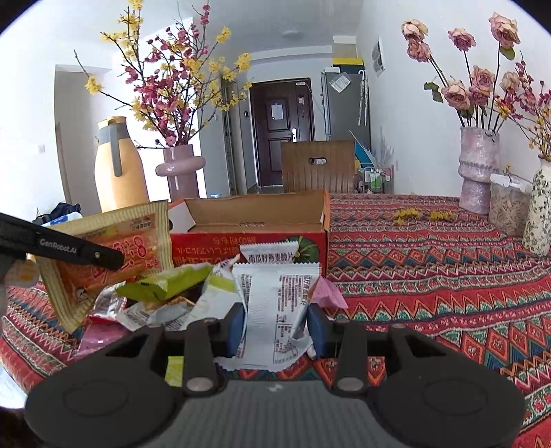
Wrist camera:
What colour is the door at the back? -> The door at the back is dark brown.
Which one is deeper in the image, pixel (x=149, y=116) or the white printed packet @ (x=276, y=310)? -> pixel (x=149, y=116)
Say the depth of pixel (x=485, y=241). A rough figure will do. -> The camera is 383 mm from pixel (x=485, y=241).
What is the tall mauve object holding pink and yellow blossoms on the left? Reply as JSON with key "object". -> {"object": "vase"}
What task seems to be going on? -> The robot seems to be picking up packets from a pile next to an open box.
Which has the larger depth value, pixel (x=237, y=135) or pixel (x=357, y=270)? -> That would be pixel (x=237, y=135).
